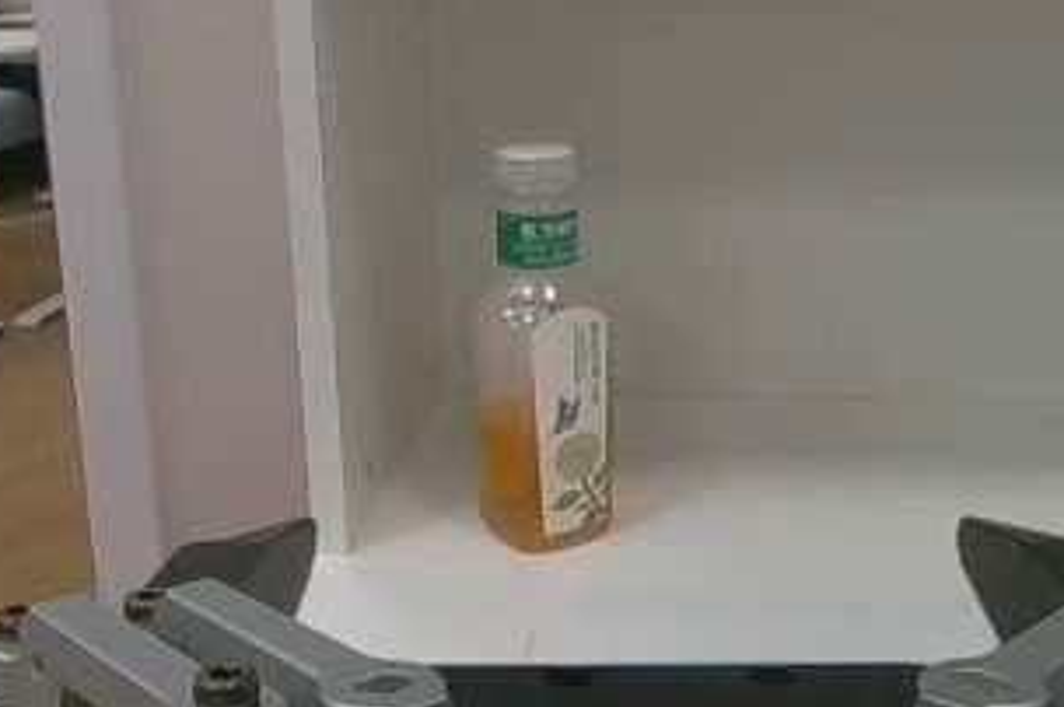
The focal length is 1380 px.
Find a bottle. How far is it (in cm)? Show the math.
Position in the image: (544, 348)
Opposite edges: (536, 144), (548, 550)
Size in pixels = √((548 - 536)² + (550 - 144)²) = 406 px
Actual size ≈ 20.7 cm
Depth = focal length · actual size / size in pixels = 1380 · 20.7 / 406 = 70.4 cm
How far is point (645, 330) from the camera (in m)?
0.908
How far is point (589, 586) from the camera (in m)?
0.668
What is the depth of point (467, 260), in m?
0.834
